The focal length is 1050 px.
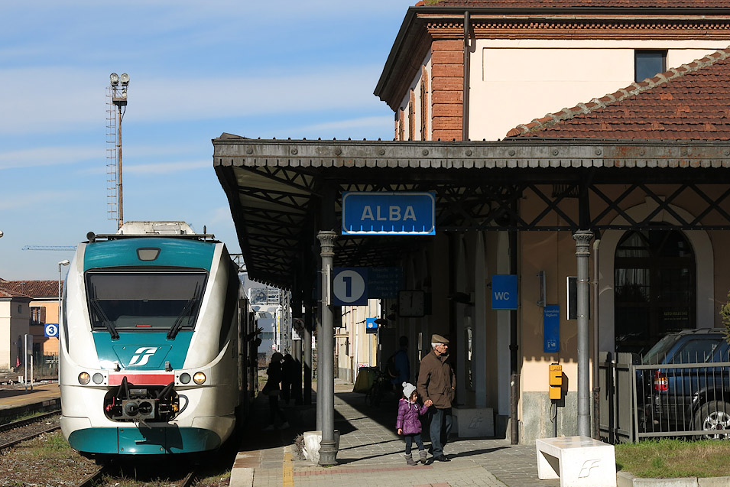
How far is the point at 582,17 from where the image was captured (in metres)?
22.3

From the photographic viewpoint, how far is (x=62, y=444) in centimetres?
1901

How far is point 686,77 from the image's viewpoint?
664 inches

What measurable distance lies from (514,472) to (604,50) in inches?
510

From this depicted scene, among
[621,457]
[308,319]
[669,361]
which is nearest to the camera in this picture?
[621,457]

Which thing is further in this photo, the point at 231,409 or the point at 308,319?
the point at 308,319

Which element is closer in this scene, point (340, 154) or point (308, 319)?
point (340, 154)

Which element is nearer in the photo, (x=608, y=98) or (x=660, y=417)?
(x=660, y=417)

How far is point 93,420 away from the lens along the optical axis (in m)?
12.7

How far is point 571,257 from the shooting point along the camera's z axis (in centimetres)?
1545

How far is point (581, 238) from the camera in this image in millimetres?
13490

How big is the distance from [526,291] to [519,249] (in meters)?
0.64

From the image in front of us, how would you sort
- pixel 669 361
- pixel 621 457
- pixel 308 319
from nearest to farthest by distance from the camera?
pixel 621 457
pixel 669 361
pixel 308 319

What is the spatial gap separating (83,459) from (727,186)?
10.9m

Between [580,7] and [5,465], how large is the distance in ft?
47.6

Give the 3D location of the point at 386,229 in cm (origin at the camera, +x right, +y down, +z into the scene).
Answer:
(27, -17, 1307)

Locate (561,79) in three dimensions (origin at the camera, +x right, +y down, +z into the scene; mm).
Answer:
(4238, -3545, 22555)

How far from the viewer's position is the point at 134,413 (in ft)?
41.3

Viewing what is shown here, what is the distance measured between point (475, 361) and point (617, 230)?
4.72 metres

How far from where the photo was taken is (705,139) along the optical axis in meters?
13.8

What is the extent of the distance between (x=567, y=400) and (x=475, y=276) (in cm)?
460

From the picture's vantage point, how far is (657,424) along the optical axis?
13711 mm

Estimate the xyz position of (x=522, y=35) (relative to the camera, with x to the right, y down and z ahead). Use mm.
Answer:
(3393, -4479, 22534)
